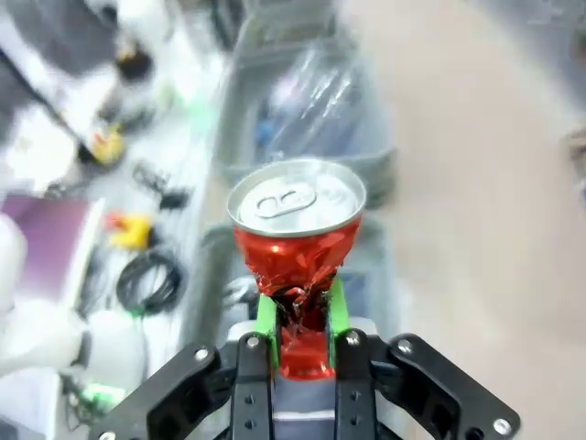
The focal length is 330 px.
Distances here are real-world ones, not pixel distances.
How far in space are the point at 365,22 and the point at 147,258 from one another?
73.9 centimetres

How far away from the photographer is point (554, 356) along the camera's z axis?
280 mm

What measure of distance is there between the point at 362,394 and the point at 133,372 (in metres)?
0.56

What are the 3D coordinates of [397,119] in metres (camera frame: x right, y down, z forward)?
(0.169, -0.175, 0.510)

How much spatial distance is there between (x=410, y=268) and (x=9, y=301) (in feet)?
1.65

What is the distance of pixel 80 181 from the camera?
0.83m

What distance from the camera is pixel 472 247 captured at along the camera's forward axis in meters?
0.38

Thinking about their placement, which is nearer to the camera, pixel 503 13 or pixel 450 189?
pixel 450 189

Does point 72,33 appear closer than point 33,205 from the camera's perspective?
No

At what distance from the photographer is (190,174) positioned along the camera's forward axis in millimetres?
758

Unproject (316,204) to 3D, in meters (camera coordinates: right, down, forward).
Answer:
(0.008, -0.008, 0.115)

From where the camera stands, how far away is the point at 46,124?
100.0 cm

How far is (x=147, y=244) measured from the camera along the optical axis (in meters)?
0.67

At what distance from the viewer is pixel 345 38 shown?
1.867 ft

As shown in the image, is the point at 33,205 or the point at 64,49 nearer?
the point at 33,205

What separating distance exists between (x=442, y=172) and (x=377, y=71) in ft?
0.88

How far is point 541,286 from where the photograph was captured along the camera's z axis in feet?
1.06

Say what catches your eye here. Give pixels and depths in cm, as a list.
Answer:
- red can (295, 240): 10.8 cm
